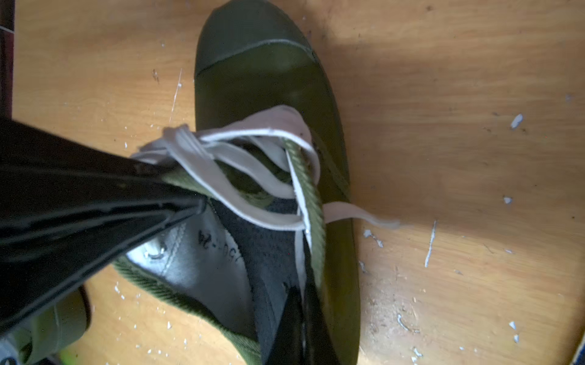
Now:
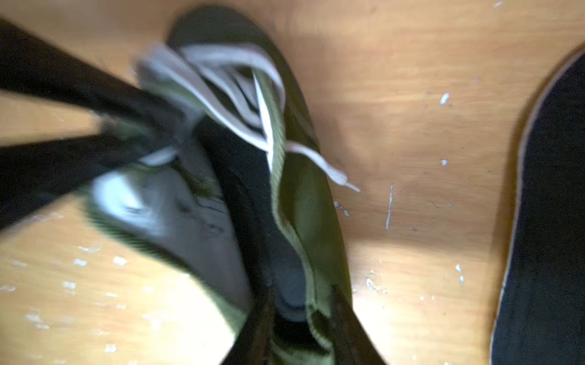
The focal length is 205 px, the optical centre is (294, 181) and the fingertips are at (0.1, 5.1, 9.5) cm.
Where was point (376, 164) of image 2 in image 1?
[418, 195]
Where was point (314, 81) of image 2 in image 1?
[351, 97]
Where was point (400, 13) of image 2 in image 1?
[464, 11]
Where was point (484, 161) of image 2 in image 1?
[566, 203]
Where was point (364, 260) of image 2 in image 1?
[396, 295]
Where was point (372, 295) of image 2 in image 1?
[402, 333]
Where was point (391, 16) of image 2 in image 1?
[451, 15]
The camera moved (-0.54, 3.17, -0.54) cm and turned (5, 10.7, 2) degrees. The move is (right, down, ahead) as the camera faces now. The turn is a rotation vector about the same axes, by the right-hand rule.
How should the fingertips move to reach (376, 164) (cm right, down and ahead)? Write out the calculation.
Match in image 1: (418, 195)
Lens distortion: small
With the camera's turn undone = (418, 195) rotated by (-5, -10.7, -2) degrees = (372, 208)
Parallax in y = 208 - 164 = 44 px
Pixels from centre = 208 - 181 = 27 px
Depth = (focal length * move down - pixels from centre * move ahead) / parallax = (205 * 3.17 - 27 * (-0.54)) / 44 = (649.85 - (-14.58)) / 44 = 664.43 / 44 = 15.1 cm
Right of the camera: about 6.0 cm
Down from the camera: about -1.1 cm
From the fingertips = (right, down, depth) - fingertips = (6.0, -1.1, 15.1) - (0.1, 5.1, 9.5) = (5.9, -6.2, 5.6) cm
If I closed now, would that point be between the fingertips? no
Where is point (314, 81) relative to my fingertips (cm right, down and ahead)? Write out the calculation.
Match in image 1: (351, 97)
Lens distortion: small
With the camera's turn undone = (351, 97) rotated by (-5, -10.7, -2) degrees = (308, 118)
Parallax in y = 118 - 81 = 37 px
Pixels from centre = 118 - 181 = -63 px
Depth = (focal length * move down - pixels from centre * move ahead) / parallax = (205 * 3.17 - (-63) * (-0.54)) / 37 = (649.85 - 34.02) / 37 = 615.83 / 37 = 16.6 cm
Right of the camera: about 1.6 cm
Down from the camera: about -7.5 cm
From the fingertips = (right, down, depth) - fingertips = (1.6, -7.5, 16.6) - (0.1, 5.1, 9.5) = (1.5, -12.6, 7.1) cm
If I closed now, would that point be between the fingertips? no
